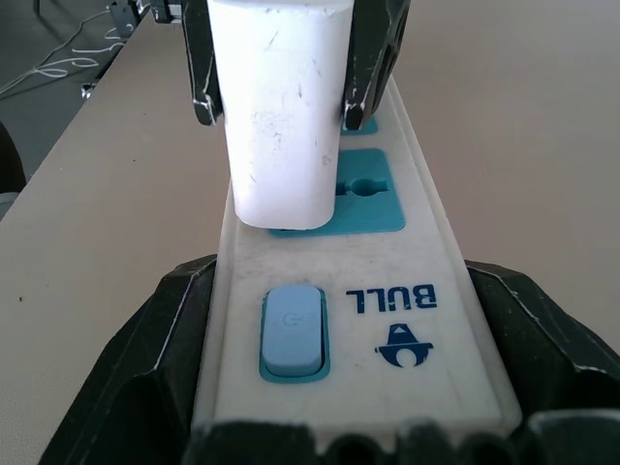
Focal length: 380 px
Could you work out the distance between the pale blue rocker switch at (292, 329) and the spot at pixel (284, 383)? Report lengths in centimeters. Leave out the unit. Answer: 1.0
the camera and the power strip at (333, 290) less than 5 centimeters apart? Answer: No.
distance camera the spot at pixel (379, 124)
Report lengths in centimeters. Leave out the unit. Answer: 12.3
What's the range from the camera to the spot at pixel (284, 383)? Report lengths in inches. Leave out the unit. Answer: 2.8
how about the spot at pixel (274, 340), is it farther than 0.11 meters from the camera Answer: No.
